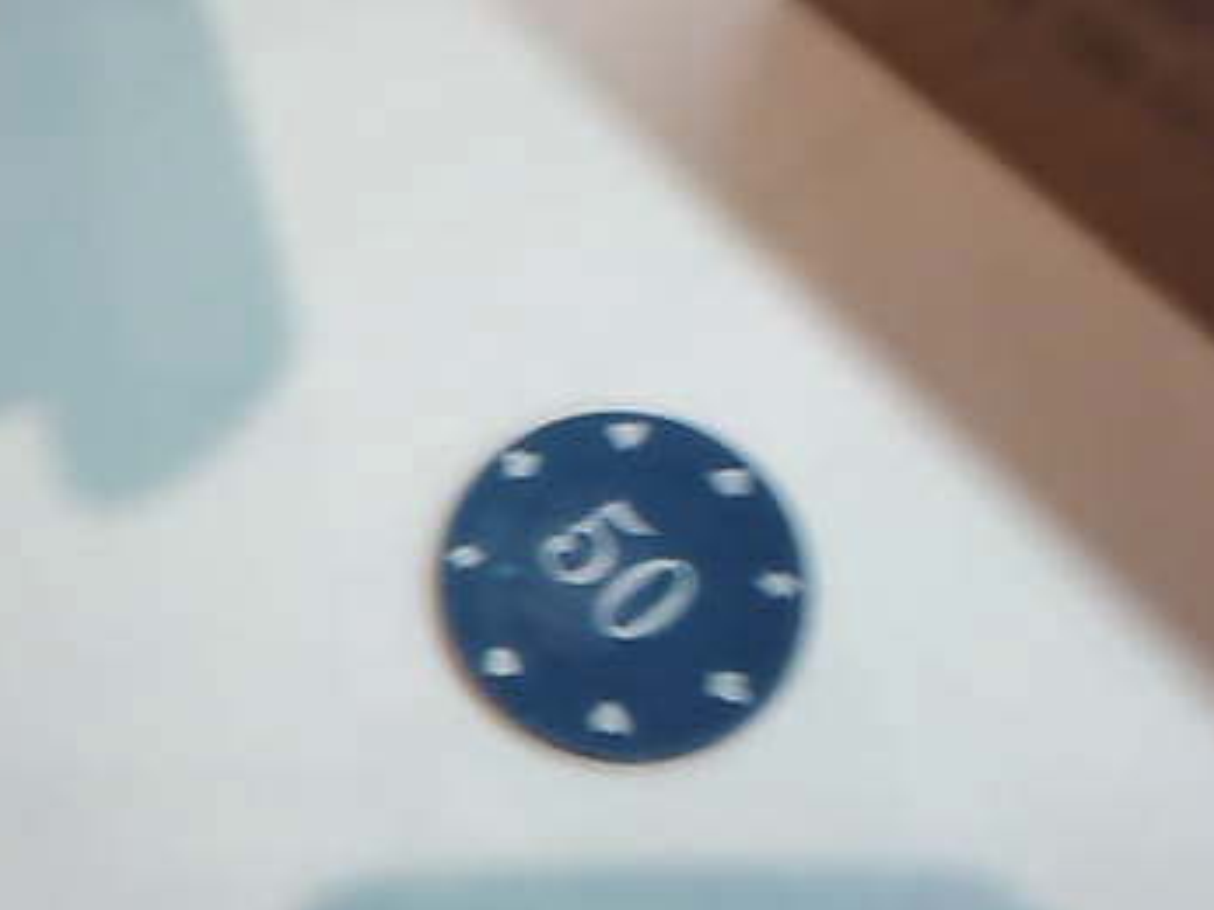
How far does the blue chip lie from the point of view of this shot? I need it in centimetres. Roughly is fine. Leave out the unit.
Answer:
17
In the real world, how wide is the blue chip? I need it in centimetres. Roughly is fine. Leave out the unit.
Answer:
4
